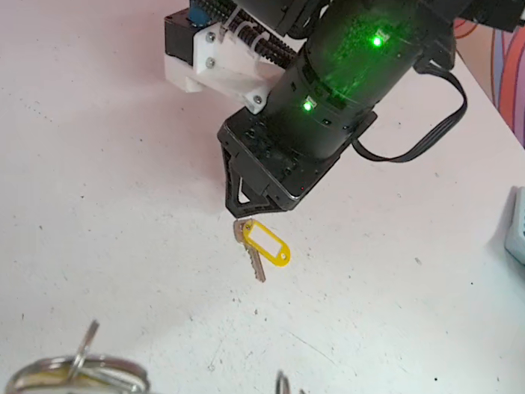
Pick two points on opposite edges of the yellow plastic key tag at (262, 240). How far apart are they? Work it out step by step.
Physical size ≈ 5.1 cm
Edges: (243, 225), (289, 261)
Size in pixels = sqrt((289 - 243)^2 + (261 - 225)^2) = 58 px
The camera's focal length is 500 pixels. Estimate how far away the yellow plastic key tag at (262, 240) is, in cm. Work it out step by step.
Distance from the camera = focal length * physical size / size in pixels = 500 * 5.1 / 58 = 44.0 cm
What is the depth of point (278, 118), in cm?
31.3
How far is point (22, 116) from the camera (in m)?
0.385
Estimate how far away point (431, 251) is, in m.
0.530
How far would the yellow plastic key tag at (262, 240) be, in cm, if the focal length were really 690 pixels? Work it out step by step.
Distance from the camera = focal length * physical size / size in pixels = 690 * 5.1 / 58 = 60.7 cm
